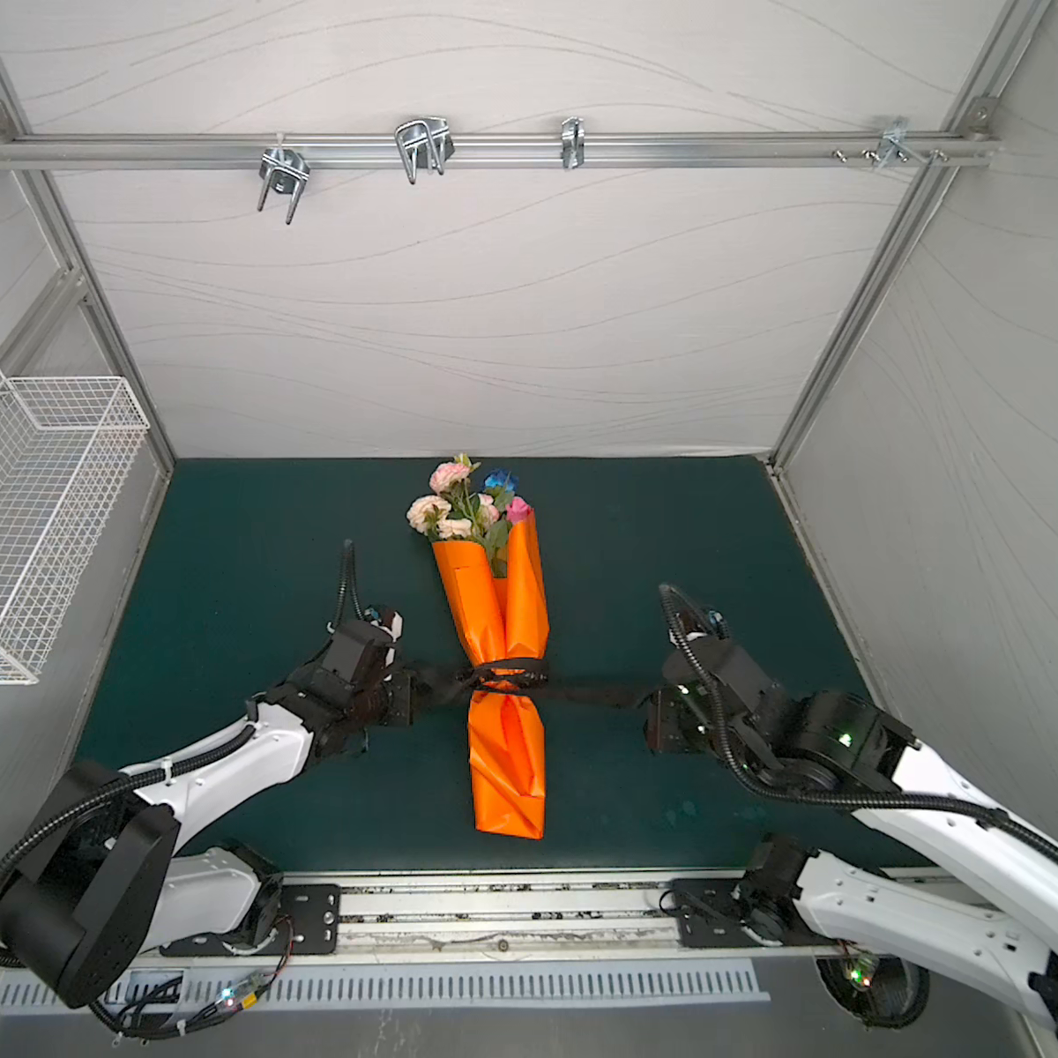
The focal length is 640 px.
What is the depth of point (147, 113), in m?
0.813
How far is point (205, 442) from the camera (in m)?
1.230
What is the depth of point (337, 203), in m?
0.889
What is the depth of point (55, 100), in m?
0.805
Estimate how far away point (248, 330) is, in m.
1.041
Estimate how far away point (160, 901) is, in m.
0.448
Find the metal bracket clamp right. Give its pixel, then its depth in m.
(893, 142), 0.783 m
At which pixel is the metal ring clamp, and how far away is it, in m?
(572, 152), 0.798 m
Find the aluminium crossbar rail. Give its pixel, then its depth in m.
(3, 151), 0.787 m
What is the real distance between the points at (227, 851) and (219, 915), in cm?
6.8
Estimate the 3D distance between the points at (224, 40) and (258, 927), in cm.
98.7
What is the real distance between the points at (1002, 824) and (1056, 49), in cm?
83.9
